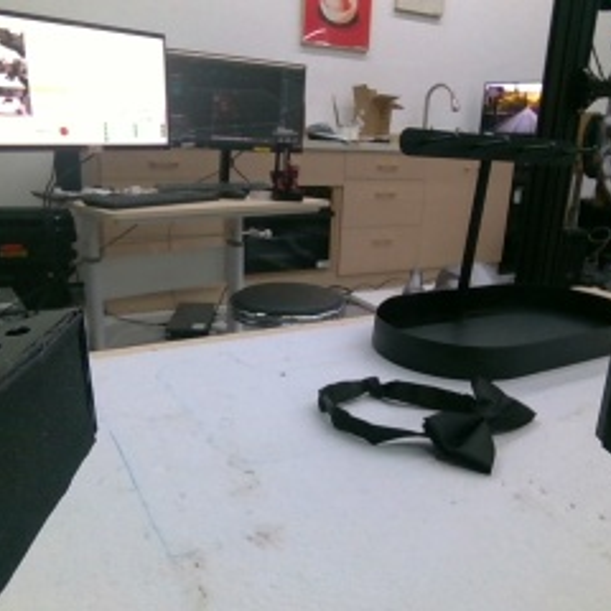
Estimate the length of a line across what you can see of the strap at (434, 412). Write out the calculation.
Actual span ~ 12.1 cm
Opposite edges: (329, 385), (504, 431)
Span in the image = sqrt((504 - 329)**2 + (431 - 385)**2) = 181 px
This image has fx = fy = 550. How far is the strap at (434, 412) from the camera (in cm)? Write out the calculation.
Depth = focal length * actual span / span in the image = 550 * 12.1 / 181 = 36.8 cm
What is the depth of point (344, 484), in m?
0.307
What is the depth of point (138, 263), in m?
1.977
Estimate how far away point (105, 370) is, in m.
0.450
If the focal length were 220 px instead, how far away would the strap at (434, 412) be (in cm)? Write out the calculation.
Depth = focal length * actual span / span in the image = 220 * 12.1 / 181 = 14.7 cm
